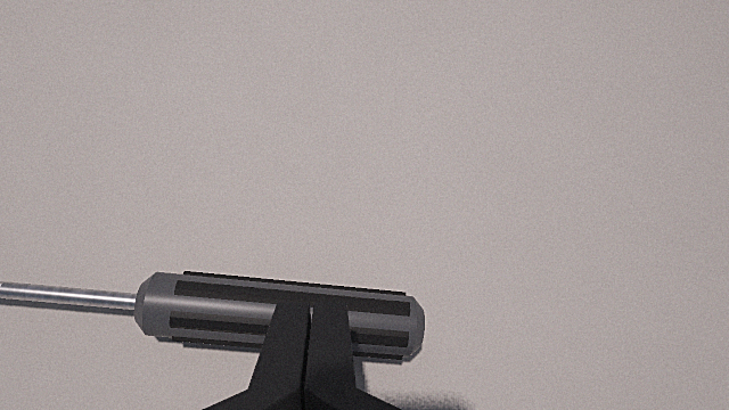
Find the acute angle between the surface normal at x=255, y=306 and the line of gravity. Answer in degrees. 5 deg
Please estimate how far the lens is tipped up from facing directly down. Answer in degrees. 25 deg
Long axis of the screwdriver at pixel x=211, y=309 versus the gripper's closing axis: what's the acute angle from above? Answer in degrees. 4 deg
